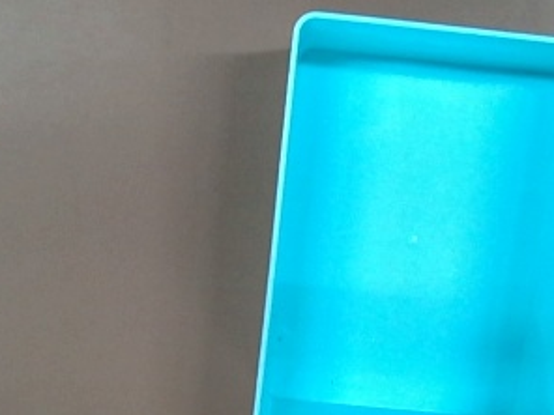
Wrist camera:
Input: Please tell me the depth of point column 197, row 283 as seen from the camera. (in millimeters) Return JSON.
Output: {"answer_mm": 615}
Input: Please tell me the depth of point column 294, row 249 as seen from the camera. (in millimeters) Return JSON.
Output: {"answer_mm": 615}
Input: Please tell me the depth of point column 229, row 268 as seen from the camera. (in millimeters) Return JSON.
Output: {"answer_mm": 615}
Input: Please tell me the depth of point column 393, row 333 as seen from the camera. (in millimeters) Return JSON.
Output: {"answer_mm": 625}
